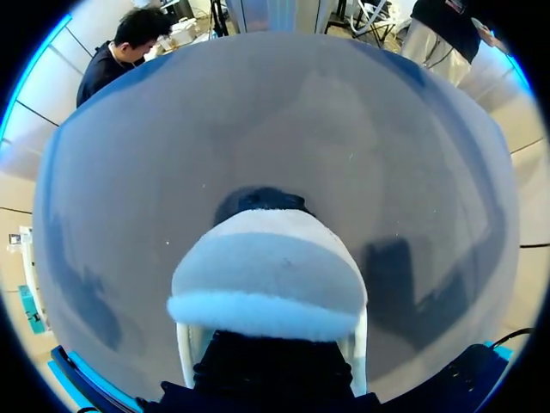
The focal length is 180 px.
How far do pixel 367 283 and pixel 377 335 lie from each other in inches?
2.61

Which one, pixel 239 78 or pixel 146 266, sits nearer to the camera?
pixel 146 266

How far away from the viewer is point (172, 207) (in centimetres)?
14.7

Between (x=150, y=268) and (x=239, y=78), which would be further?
(x=239, y=78)

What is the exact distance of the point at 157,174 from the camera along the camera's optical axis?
0.151 metres

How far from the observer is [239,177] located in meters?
0.148

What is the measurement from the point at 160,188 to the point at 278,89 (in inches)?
6.11

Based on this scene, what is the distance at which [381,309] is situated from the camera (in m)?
0.131

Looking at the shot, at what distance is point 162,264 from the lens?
0.141 m

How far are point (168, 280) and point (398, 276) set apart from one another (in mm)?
216

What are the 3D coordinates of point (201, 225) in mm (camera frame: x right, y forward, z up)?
(-60, 144, -13)

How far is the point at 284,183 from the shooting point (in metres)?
0.146

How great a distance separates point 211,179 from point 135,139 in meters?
0.125

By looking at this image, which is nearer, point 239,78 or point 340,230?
point 340,230

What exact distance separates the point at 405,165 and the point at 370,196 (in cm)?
5.9

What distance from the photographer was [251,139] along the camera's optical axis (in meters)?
0.152

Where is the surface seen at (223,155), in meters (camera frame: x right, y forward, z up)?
(-0.043, 0.151, 0.049)

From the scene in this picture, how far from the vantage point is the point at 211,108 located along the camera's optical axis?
157 mm

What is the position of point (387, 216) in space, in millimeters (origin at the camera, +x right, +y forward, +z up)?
(102, 141, -5)

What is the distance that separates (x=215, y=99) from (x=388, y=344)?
1.057 ft

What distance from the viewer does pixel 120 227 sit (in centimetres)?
14.6
